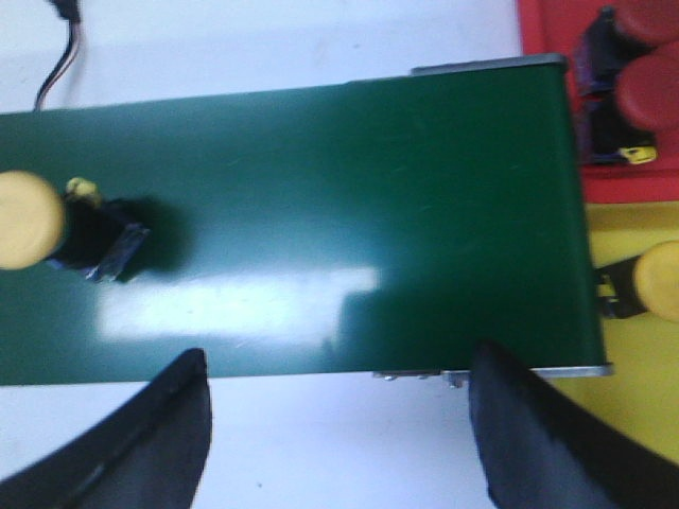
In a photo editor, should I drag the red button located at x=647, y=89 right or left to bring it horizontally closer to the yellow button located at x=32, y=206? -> left
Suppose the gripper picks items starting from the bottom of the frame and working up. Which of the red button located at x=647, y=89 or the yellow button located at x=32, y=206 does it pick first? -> the yellow button
